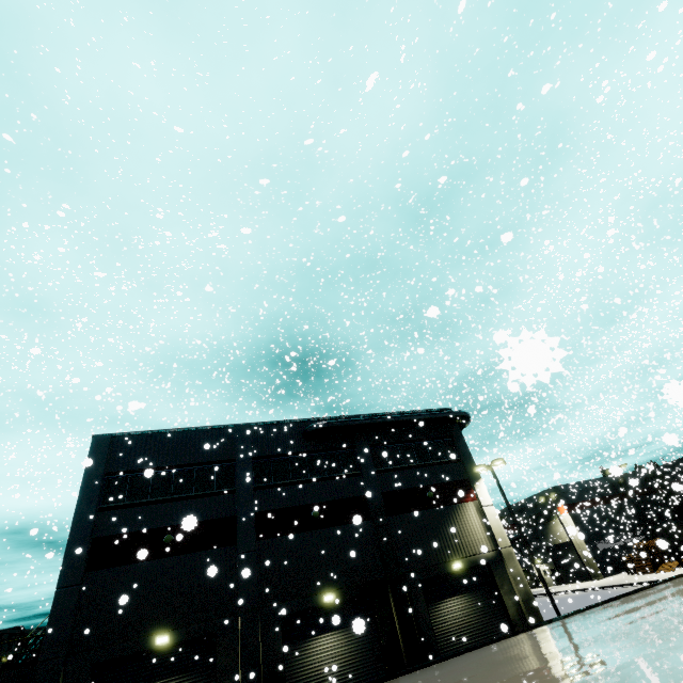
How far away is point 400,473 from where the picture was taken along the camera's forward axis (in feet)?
77.6

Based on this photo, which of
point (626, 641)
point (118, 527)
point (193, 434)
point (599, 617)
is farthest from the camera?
point (193, 434)

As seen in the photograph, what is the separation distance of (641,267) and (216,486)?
24.0 metres

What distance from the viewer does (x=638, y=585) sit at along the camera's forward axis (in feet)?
106

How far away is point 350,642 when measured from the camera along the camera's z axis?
1753 centimetres

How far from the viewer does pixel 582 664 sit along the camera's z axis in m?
2.03

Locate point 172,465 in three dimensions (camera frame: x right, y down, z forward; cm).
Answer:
(-1008, 741, 2034)

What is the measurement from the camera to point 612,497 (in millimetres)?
49625

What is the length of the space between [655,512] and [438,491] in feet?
163

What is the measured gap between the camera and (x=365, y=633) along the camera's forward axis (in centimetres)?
1792

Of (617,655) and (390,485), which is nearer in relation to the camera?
(617,655)

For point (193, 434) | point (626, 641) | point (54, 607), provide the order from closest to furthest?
1. point (626, 641)
2. point (54, 607)
3. point (193, 434)

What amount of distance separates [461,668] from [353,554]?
24.5ft

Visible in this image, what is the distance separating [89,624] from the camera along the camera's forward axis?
15.4m

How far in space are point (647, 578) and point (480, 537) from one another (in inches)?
1011

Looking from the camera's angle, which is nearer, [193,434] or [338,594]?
[338,594]

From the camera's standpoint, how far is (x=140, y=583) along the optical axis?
16703 mm

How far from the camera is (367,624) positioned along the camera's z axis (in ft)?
59.6

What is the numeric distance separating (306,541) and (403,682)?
19348 mm

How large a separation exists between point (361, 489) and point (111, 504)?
14.3m

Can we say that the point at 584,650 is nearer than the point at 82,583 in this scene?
Yes

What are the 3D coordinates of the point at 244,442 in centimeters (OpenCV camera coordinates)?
(-625, 652, 2209)

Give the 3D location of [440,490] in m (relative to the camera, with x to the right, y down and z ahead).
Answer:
(6.81, 10.27, 23.56)
